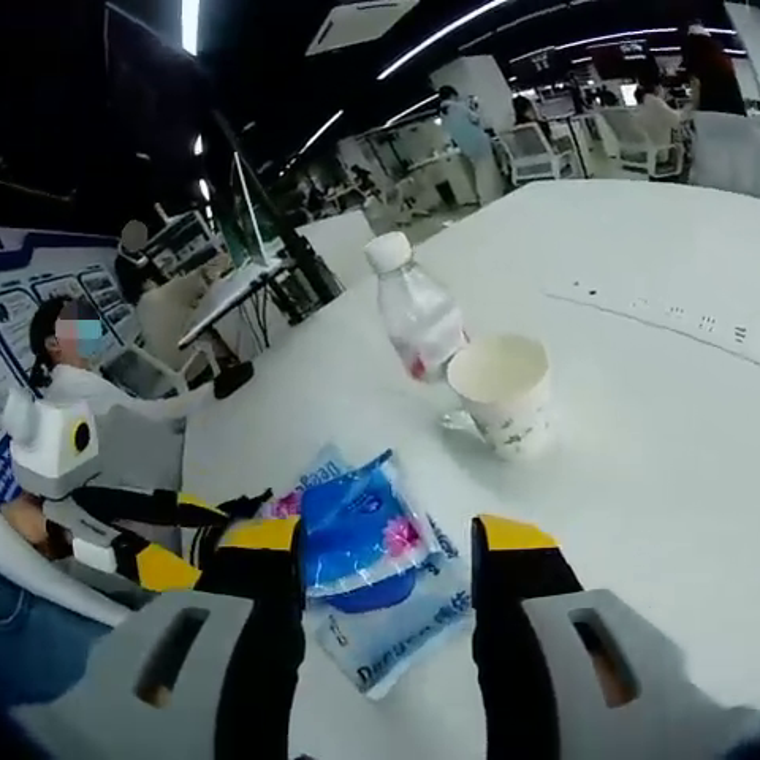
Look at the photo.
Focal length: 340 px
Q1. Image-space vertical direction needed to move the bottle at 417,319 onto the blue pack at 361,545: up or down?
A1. Down.

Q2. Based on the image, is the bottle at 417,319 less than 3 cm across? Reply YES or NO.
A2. NO.

